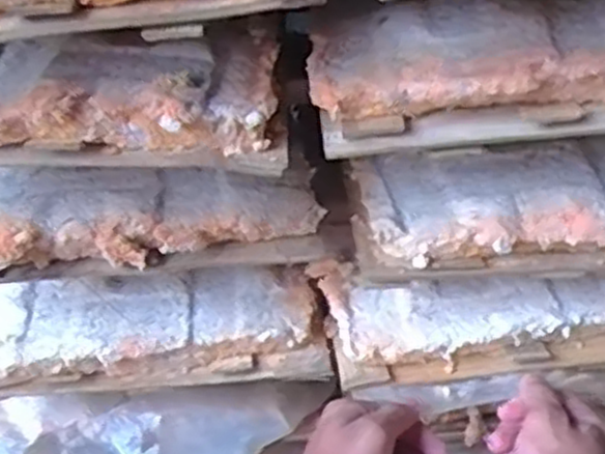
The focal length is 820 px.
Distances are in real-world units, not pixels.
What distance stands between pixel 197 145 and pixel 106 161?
48 mm

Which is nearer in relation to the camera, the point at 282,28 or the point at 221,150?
the point at 221,150

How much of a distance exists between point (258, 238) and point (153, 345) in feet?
0.31

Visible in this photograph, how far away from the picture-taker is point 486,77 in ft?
1.33

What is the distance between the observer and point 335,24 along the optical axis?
1.509ft

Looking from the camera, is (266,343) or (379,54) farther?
(266,343)

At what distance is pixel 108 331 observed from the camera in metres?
0.51

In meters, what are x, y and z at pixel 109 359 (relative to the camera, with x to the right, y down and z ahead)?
(-0.118, 0.081, 0.499)

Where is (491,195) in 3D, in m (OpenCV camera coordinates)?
(0.108, -0.018, 0.469)

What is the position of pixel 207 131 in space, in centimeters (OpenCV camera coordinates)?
(-4.7, -4.7, 40.3)

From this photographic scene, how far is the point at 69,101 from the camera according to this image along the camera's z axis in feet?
1.31

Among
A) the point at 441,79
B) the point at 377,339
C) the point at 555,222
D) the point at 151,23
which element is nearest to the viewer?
the point at 151,23

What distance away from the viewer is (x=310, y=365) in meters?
0.52

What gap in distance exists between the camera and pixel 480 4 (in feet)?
1.48

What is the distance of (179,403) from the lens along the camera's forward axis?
0.55m

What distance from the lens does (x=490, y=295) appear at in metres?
0.52

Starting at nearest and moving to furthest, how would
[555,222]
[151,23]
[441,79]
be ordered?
[151,23], [441,79], [555,222]

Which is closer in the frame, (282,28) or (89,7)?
(89,7)

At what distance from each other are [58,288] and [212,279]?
103mm

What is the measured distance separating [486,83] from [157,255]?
0.21 metres

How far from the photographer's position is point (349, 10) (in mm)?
458

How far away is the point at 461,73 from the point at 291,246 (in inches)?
5.84

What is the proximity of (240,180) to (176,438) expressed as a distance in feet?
0.60
